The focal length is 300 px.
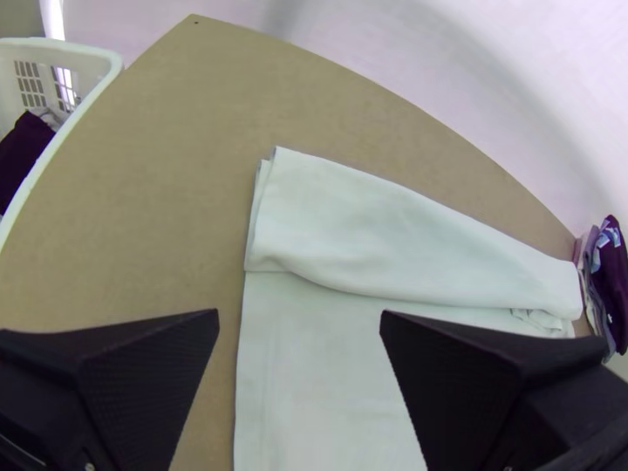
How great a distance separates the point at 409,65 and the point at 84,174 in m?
0.51

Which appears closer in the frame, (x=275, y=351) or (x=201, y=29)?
(x=275, y=351)

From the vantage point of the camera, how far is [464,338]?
0.06 meters

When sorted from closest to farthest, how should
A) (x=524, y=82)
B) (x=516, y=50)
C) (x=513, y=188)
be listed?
(x=516, y=50), (x=524, y=82), (x=513, y=188)

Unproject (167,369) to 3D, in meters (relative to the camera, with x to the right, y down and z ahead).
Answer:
(-0.039, 0.036, 0.069)

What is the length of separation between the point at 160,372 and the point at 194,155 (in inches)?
9.71

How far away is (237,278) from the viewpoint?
0.804 feet

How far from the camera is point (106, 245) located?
210 millimetres

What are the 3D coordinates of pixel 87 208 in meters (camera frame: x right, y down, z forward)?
(-0.201, -0.025, 0.213)

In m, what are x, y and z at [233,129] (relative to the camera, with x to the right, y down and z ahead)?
(-0.084, -0.113, 0.297)

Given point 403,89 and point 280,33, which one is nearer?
point 280,33

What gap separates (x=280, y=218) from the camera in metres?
0.28

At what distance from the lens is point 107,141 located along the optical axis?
240 millimetres

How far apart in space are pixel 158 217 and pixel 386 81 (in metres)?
0.45

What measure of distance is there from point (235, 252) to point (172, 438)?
0.630 ft

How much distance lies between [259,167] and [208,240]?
89mm

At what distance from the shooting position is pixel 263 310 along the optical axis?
24.3 centimetres

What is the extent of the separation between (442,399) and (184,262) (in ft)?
0.72

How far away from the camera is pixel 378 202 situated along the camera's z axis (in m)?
0.32

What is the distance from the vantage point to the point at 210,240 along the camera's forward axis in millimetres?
247

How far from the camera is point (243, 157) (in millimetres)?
289

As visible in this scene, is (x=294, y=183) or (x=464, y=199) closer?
(x=294, y=183)

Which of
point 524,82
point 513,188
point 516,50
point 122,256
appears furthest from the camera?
point 513,188
